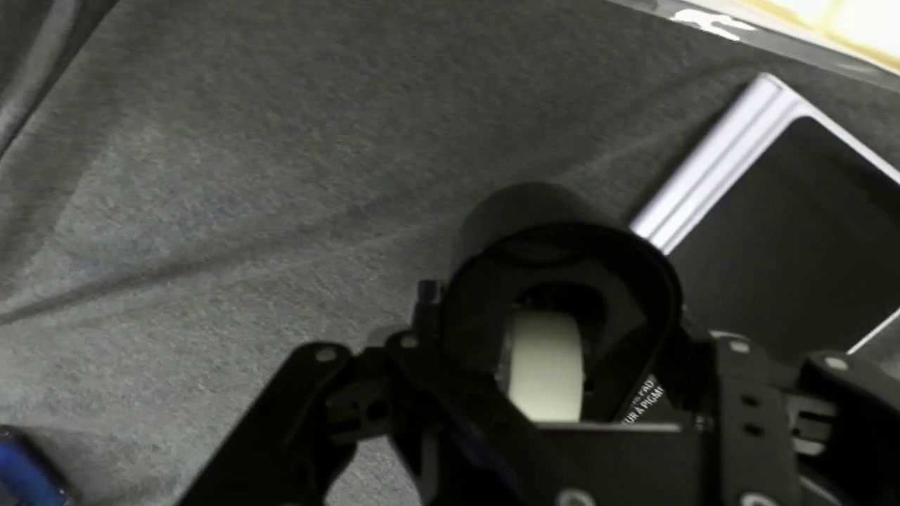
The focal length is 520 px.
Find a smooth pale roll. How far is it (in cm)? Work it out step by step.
Location: (545, 392)
Edge pixels: (509, 366), (583, 366)
Apparent size = 583 − 509 = 74 px
Physical size ≈ 2.1 cm
Distance from the camera = focal length × physical size / apparent size = 520 × 2.1 / 74 = 14.8 cm
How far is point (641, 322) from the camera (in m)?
0.148
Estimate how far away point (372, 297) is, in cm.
29.4
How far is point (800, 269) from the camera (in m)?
0.253
